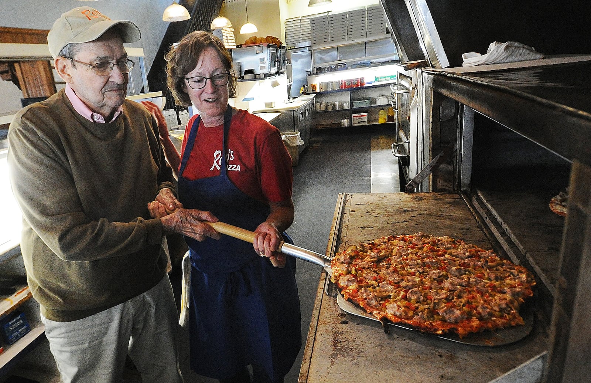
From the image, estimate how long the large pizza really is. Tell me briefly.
Estimated 47.5 cm.
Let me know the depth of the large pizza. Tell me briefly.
107.2 cm, roughly.
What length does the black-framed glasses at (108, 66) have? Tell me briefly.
around 17.9 cm
